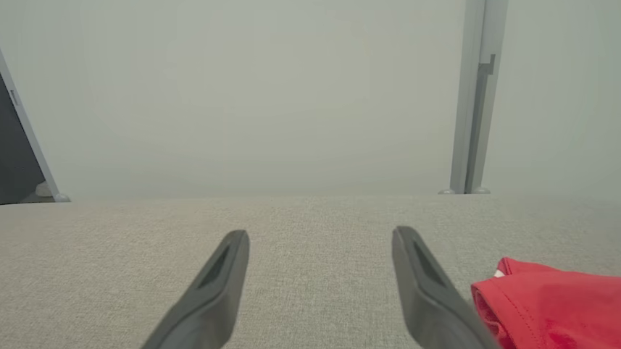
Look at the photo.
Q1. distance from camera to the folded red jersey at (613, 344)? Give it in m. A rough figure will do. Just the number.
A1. 0.19

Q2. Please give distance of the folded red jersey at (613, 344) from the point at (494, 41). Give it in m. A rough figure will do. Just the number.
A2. 0.59

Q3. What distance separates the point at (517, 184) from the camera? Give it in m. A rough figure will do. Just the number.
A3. 0.73

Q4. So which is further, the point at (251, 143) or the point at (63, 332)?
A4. point at (251, 143)

